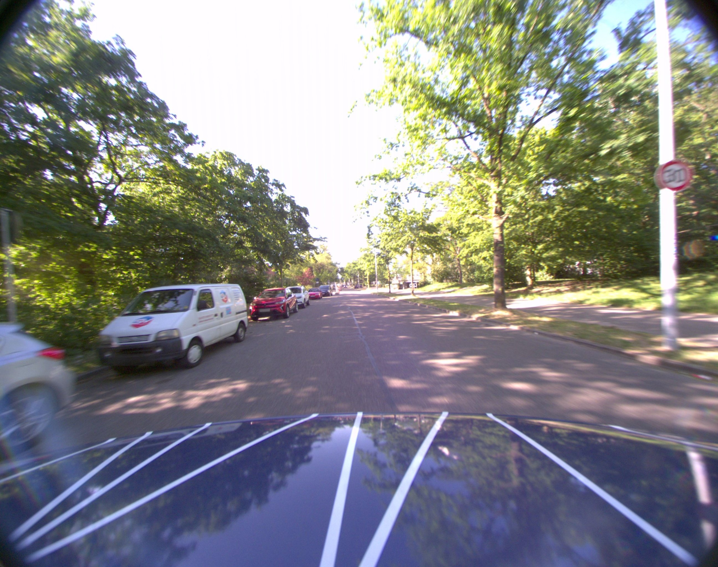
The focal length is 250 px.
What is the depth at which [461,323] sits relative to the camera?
1026 centimetres

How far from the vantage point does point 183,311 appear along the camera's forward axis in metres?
6.23

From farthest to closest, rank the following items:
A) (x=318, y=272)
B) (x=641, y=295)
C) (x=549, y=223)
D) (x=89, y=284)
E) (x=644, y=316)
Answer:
(x=318, y=272)
(x=549, y=223)
(x=641, y=295)
(x=644, y=316)
(x=89, y=284)

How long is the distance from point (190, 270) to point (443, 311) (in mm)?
12123

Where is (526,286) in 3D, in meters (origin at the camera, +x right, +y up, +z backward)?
(13.80, -0.06, -20.98)

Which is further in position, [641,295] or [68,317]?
[641,295]

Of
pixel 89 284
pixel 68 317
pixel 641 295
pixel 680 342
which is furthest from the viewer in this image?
pixel 641 295

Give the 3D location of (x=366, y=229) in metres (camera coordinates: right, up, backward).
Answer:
(0.45, 3.82, -17.05)

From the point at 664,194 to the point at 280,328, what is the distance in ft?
36.5

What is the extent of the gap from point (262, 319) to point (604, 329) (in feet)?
46.2

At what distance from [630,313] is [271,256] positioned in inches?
676

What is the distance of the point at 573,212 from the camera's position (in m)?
14.0

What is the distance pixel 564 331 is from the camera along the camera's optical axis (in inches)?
284

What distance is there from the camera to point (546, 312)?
11.1 m

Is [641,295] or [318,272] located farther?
[318,272]

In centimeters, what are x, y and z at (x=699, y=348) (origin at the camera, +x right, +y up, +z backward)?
(721, -131, -536)

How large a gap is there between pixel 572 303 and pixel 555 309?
1.66 meters

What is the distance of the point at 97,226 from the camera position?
9.27 metres

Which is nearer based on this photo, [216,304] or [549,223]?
[216,304]

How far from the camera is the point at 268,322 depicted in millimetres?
12299

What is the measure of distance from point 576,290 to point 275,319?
1834cm

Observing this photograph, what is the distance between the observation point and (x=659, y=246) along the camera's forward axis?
50.8 feet

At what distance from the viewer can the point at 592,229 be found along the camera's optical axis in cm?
1496
